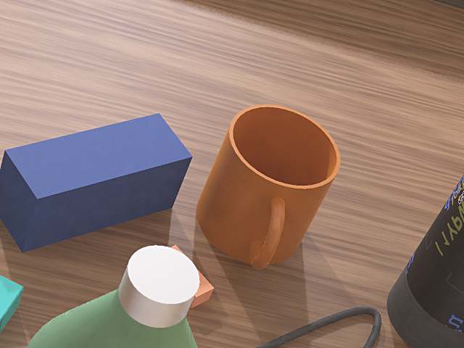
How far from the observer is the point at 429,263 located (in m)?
0.872

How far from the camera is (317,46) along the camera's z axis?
3.791ft

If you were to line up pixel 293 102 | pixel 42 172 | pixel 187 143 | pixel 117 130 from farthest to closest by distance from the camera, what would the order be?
pixel 293 102 → pixel 187 143 → pixel 117 130 → pixel 42 172

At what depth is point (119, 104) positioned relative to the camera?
3.294 feet

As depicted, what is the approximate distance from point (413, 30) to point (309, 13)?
120 mm

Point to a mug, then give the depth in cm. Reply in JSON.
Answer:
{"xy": [260, 199], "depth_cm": 87.2}

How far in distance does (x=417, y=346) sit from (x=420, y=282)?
0.057 m

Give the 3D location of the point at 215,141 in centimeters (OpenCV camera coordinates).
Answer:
(-1.4, -2.9, 100.9)

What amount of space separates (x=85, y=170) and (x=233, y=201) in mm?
118

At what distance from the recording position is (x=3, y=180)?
2.796 feet

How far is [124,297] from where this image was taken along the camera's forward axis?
0.465 metres

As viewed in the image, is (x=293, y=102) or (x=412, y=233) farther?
(x=293, y=102)

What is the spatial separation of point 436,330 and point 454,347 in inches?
0.84

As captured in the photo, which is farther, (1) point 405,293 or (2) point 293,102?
(2) point 293,102

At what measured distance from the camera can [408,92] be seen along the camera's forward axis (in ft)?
3.766

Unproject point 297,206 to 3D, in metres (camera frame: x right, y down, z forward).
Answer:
(0.050, 0.025, 0.879)

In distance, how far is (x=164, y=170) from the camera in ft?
2.910

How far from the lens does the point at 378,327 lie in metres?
0.905
